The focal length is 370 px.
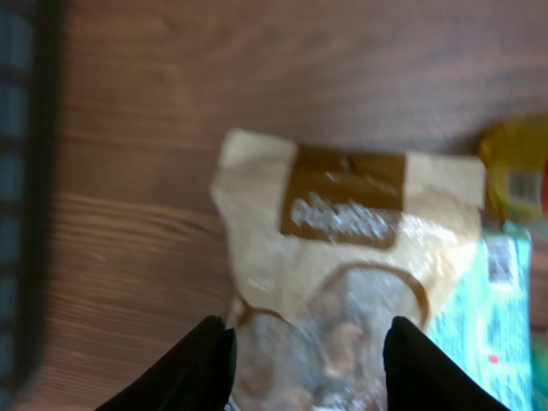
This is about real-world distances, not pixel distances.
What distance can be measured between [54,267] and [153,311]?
0.080 meters

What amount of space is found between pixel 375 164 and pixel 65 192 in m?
0.213

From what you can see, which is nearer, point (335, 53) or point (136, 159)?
point (335, 53)

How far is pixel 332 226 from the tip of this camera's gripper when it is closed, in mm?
119

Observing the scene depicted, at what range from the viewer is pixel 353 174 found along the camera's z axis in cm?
21.9

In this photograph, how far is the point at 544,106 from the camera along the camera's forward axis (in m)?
0.213

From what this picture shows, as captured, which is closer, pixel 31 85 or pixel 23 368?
pixel 31 85

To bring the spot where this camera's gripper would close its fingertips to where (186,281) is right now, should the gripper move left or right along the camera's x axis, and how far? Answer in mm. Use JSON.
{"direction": "left", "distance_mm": 66}

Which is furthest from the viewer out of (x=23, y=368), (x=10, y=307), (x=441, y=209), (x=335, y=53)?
(x=23, y=368)

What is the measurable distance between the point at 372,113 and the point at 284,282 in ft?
0.385

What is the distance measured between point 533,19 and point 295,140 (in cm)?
15.9

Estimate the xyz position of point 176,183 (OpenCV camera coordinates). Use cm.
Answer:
(-6.6, -1.5, 25.5)

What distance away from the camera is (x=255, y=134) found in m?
0.242

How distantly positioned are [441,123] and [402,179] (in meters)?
0.046

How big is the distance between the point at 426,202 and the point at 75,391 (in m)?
0.289

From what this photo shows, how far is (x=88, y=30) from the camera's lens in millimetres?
252

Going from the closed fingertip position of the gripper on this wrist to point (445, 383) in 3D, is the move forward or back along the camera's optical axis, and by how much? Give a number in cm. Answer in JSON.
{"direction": "back", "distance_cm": 3.5}

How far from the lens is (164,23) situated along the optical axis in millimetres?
243

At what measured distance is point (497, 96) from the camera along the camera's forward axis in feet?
0.710

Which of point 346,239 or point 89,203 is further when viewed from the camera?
point 89,203

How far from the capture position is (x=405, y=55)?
222 millimetres

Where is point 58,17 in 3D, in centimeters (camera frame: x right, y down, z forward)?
(-14.2, -12.5, 25.4)

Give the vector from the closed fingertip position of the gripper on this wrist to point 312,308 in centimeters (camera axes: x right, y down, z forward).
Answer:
(1.7, 2.6, 11.8)

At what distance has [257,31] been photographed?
0.769 feet

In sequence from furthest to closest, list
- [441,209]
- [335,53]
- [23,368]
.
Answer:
[23,368] → [335,53] → [441,209]

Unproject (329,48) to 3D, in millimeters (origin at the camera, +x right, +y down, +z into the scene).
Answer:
(35, -98, 229)

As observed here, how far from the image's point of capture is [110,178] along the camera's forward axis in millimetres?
263
